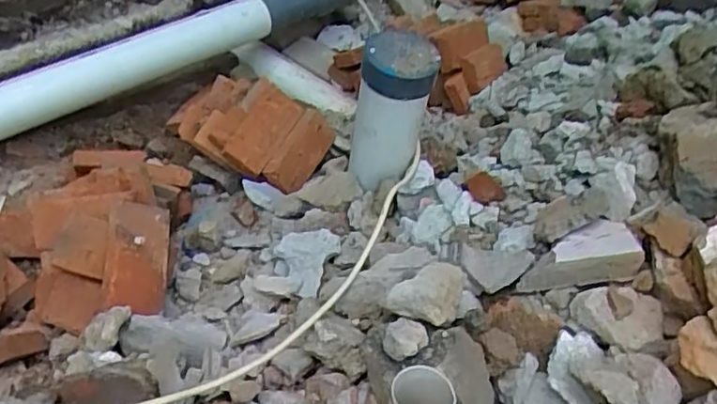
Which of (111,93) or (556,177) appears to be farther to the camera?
(111,93)

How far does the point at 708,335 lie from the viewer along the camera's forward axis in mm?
690

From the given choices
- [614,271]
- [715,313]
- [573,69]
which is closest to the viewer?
[715,313]

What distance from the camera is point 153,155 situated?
5.737ft

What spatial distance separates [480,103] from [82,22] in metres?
1.650

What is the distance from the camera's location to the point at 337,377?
86.1 cm

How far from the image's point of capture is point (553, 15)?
82.26 inches

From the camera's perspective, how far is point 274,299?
41.90 inches

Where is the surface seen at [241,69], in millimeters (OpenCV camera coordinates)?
(-374, -423, 2069)

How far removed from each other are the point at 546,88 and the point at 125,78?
1.166m

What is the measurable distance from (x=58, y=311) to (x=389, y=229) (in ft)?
1.995

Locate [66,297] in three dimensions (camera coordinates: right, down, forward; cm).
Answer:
(-52.3, 17.0, 115.5)

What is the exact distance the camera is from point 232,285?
1.136m

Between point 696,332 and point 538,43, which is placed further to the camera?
point 538,43

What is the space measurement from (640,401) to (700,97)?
1.829ft

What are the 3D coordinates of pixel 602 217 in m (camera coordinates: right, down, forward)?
(0.350, 0.022, 0.927)

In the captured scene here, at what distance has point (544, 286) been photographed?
2.915 ft

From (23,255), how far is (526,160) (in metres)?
1.048

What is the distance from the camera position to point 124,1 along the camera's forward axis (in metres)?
2.608

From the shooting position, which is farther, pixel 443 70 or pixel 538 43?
pixel 538 43

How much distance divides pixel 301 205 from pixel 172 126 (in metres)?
0.701

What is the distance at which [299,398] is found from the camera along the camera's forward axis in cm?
84.7

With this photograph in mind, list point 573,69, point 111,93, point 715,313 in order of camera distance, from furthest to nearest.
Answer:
point 111,93 > point 573,69 > point 715,313
